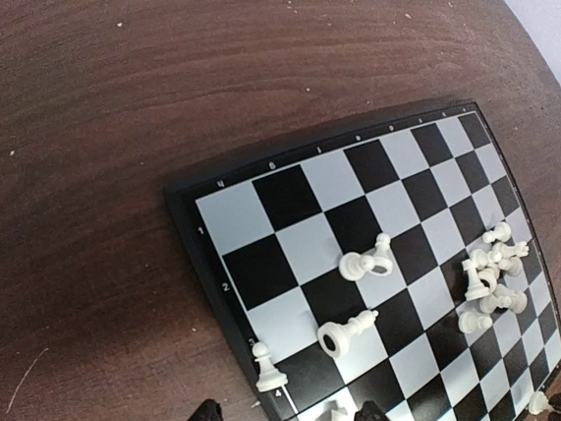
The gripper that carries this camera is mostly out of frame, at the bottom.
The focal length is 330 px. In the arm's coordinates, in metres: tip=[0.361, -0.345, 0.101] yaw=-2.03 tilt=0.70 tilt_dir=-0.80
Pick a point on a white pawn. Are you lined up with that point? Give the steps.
White pawn: pixel (271, 379)
Where the gripper would land, going straight down: (251, 378)
Error right in the image ≈ 0.008 m
Error up in the image ≈ 0.002 m
Image right, in the arm's axes = (cos(yaw), sin(yaw)) = (cos(-2.03), sin(-2.03)) = (-0.443, -0.896)
Image up, in the arm's axes = (-sin(yaw), cos(yaw)) = (0.896, -0.443)
Move = error right × image right + error up × image up = 0.008 × (-0.443, -0.896) + 0.002 × (0.896, -0.443) = (-0.002, -0.008) m
Goal = tip + move = (0.361, -0.345) + (-0.002, -0.008) = (0.359, -0.353) m
Length of the move = √((-0.002)² + (-0.008)²) = 0.008 m
Lined up (within 0.02 m)? 0.008 < 0.02, so yes
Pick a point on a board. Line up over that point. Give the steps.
Board: pixel (269, 221)
Where the gripper would land, going straight down: (251, 378)
Error right in the image ≈ 0.008 m
Error up in the image ≈ 0.083 m
Image right, in the arm's axes = (cos(yaw), sin(yaw)) = (cos(-2.03), sin(-2.03)) = (-0.443, -0.896)
Image up, in the arm's axes = (-sin(yaw), cos(yaw)) = (0.896, -0.443)
Move = error right × image right + error up × image up = 0.008 × (-0.443, -0.896) + 0.083 × (0.896, -0.443) = (0.071, -0.044) m
Goal = tip + move = (0.361, -0.345) + (0.071, -0.044) = (0.432, -0.389) m
Length of the move = √(0.071² + (-0.044)²) = 0.084 m
Lined up to begin with (within 0.02 m)? 0.084 ≥ 0.02, so no
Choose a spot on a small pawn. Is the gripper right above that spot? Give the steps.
Small pawn: pixel (500, 233)
Where the gripper would land, going straight down: (251, 378)
Error right in the image ≈ 0.186 m
Error up in the image ≈ 0.090 m
Image right, in the arm's axes = (cos(yaw), sin(yaw)) = (cos(-2.03), sin(-2.03)) = (-0.443, -0.896)
Image up, in the arm's axes = (-sin(yaw), cos(yaw)) = (0.896, -0.443)
Move = error right × image right + error up × image up = 0.186 × (-0.443, -0.896) + 0.090 × (0.896, -0.443) = (-0.002, -0.207) m
Goal = tip + move = (0.361, -0.345) + (-0.002, -0.207) = (0.359, -0.552) m
Length of the move = √((-0.002)² + (-0.207)²) = 0.207 m
Lined up (within 0.02 m)? 0.207 ≥ 0.02, so no
